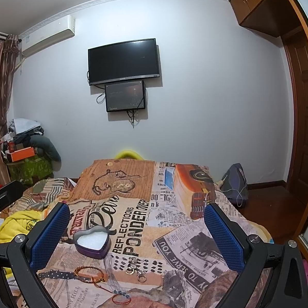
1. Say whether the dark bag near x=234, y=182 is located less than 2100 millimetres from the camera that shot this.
yes
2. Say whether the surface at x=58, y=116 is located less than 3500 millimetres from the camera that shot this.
yes
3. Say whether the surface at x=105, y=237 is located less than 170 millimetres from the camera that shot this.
no
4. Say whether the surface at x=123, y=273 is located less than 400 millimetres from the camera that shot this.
yes
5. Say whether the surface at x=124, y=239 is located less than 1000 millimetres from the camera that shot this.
yes
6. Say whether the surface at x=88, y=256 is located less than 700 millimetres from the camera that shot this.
yes
